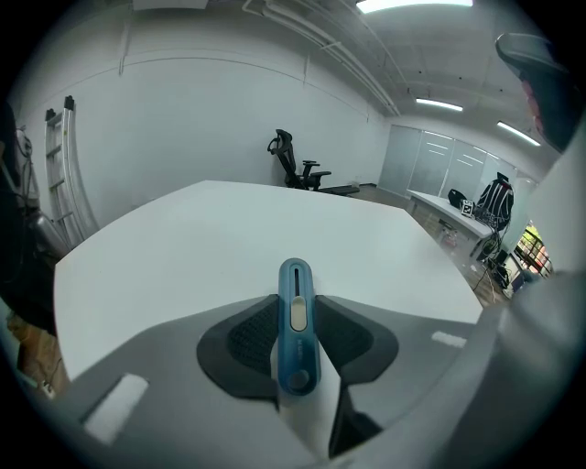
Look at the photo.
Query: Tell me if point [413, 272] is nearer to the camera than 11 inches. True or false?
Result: true
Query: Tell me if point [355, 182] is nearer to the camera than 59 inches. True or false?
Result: false
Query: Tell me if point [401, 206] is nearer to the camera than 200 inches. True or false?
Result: true
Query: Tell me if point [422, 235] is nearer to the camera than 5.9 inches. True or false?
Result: false
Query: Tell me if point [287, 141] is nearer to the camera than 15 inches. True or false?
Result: false
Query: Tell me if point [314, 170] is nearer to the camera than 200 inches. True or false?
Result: true
